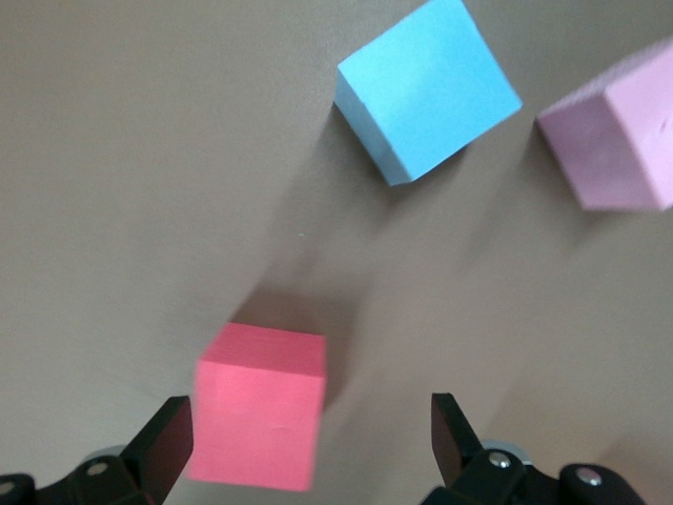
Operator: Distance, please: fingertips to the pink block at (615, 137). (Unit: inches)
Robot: about 7.3 inches
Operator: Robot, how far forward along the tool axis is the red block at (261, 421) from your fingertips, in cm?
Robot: about 2.7 centimetres
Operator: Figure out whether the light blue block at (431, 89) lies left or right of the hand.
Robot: right
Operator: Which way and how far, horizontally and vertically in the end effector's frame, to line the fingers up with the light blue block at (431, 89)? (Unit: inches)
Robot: right by 2.0 inches, up by 5.1 inches
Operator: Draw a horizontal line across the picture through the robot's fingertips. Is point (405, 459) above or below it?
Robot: below
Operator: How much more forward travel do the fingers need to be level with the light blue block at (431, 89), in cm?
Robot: about 2.6 centimetres
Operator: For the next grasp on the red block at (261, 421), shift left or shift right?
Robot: left
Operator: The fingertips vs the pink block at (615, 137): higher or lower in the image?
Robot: lower
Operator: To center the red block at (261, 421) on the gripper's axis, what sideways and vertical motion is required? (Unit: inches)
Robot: left by 1.0 inches, down by 0.9 inches
